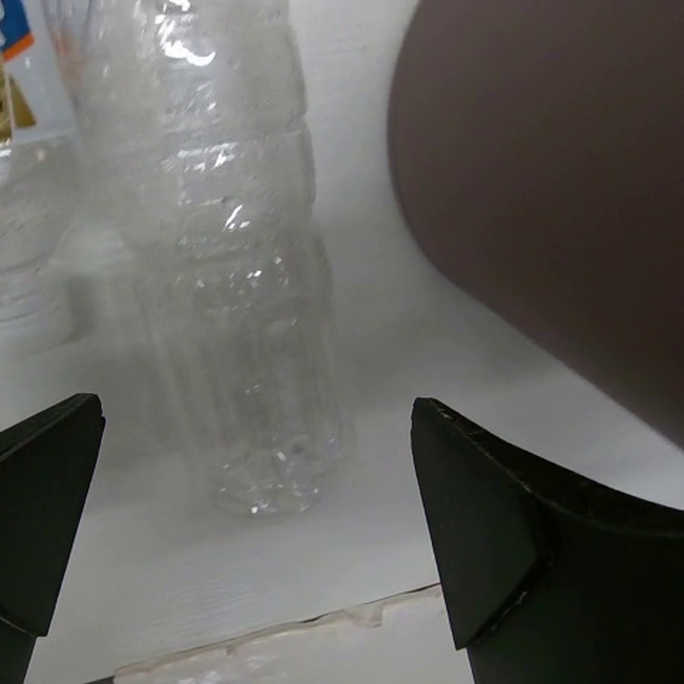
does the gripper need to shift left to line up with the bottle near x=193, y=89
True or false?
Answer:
True
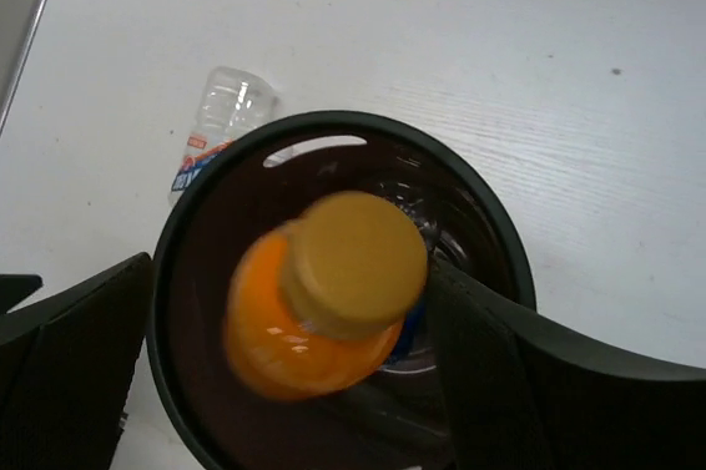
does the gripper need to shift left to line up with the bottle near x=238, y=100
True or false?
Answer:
True
